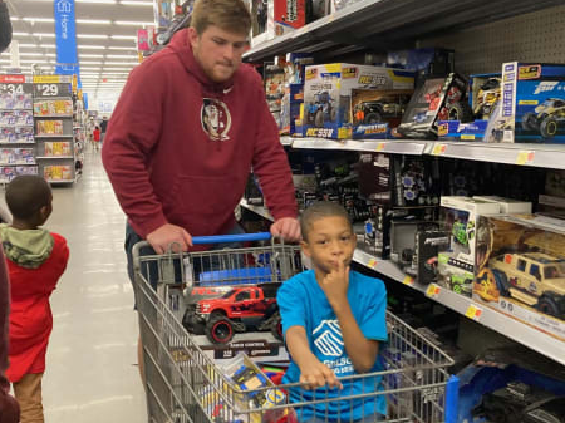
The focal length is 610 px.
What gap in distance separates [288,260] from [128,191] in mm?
664

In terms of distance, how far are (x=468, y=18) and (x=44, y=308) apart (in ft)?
8.05

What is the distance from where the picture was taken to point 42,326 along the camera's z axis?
2.65 meters

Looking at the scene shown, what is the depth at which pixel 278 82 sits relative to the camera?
417cm

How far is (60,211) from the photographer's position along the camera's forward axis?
10.3m

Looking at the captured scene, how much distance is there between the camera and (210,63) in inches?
95.3

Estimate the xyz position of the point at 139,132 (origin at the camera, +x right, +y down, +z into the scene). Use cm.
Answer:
(-55, -31, 240)

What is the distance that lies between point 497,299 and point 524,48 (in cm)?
146

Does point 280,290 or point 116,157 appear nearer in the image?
point 280,290

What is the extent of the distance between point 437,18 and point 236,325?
2.00 metres

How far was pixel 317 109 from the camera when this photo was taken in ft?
10.8

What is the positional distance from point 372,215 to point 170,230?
3.39ft

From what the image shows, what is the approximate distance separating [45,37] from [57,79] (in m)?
9.25

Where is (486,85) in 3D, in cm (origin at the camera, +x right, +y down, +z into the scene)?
(78, -48, 236)

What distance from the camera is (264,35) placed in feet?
13.2

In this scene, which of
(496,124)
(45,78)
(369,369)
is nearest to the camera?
(369,369)

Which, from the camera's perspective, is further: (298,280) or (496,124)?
(496,124)

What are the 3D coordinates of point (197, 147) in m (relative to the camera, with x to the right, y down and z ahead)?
(-0.34, -0.26, 2.50)

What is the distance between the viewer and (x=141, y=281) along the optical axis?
2.11 m

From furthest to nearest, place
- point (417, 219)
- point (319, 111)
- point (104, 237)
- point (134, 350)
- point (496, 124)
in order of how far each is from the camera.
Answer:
1. point (104, 237)
2. point (134, 350)
3. point (319, 111)
4. point (417, 219)
5. point (496, 124)

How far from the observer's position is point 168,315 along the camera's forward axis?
1818mm

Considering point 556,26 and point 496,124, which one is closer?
point 496,124

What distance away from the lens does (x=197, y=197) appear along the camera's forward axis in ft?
8.34
